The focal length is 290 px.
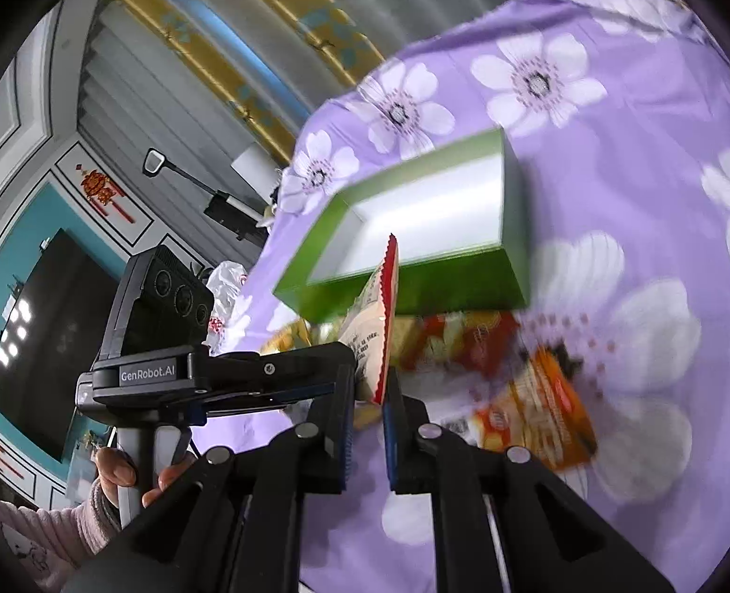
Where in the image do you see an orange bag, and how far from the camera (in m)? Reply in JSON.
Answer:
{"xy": [542, 414], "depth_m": 0.114}

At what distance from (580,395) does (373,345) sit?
137mm

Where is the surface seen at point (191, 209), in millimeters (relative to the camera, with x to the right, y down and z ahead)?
(-1293, -654, 1799)

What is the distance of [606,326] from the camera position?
0.472ft

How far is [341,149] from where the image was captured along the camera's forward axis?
2.155ft

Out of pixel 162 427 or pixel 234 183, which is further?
pixel 234 183

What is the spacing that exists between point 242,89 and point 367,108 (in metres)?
0.898

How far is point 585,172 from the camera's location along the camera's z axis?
22.4 cm

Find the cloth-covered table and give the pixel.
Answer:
(603, 148)

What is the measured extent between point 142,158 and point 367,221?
82.06 inches

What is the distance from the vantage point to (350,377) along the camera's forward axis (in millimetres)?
106

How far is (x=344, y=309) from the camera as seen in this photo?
0.303 metres

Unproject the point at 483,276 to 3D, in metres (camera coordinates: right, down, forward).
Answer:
(0.080, -0.014, 0.185)

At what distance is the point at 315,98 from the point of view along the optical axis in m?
0.955

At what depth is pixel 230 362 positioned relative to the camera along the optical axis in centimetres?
10.8

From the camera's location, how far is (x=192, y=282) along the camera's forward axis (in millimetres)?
182

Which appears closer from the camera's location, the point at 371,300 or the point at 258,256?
the point at 371,300

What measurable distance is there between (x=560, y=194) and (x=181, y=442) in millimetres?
380

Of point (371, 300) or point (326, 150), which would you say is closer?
point (371, 300)
